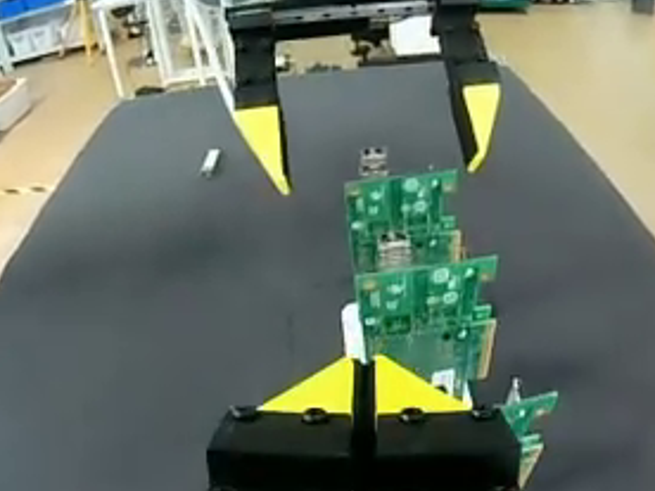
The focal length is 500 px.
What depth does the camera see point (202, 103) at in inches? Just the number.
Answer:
29.9
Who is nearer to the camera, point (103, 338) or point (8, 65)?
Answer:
point (103, 338)
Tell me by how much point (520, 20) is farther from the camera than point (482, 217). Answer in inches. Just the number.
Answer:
111.2
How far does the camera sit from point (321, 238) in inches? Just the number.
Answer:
18.8
